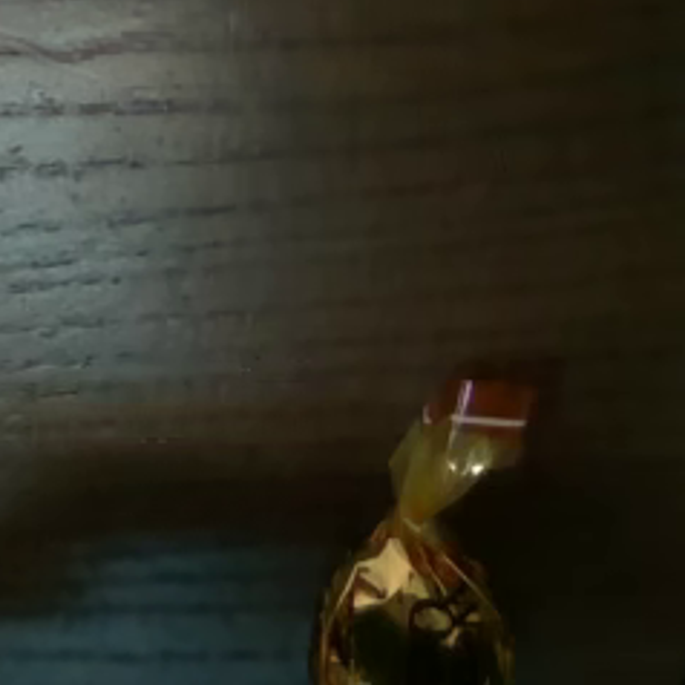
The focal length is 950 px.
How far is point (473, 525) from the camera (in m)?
0.103
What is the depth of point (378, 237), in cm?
9.7
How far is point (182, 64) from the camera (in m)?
0.093
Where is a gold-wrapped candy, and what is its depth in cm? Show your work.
Position in the image: (413, 649)
Edges: (325, 601), (500, 614)
Size in the image = √((500 − 325)² + (614 − 601)²) = 175 px
Real size ≈ 1.8 cm
Depth = focal length × real size ÷ size in the image = 950 × 1.8 ÷ 175 = 9.8 cm
